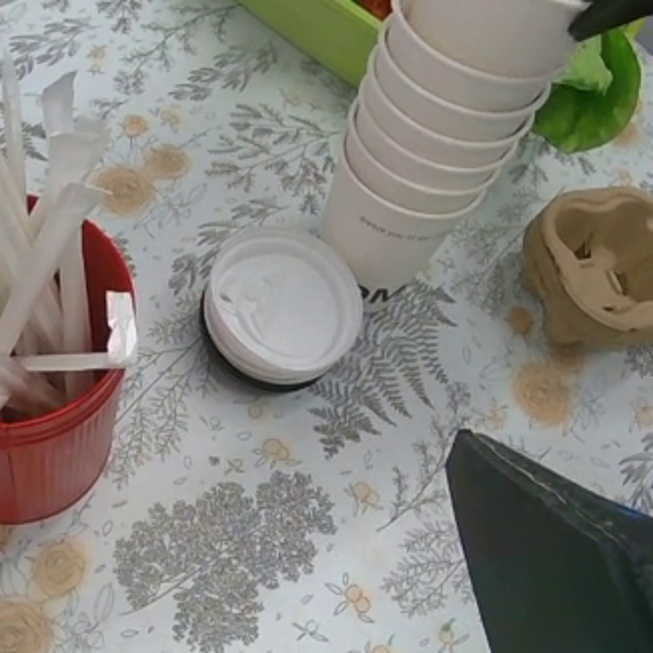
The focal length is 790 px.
Input: Compared with the red cup, does the white lid have more room between it and the photo's bottom edge?
Output: Yes.
Input: If the robot finishes with the white lid and moves on to the red cup, is its sideways motion in the image to the left or right?
Output: Left.
Input: If this photo were rotated 90 degrees clockwise, would the white lid be below or above the red cup?
Output: Below.
Input: If the photo were flipped upside down, which of the red cup or the white lid would end up nearer the top edge?
Output: The red cup.
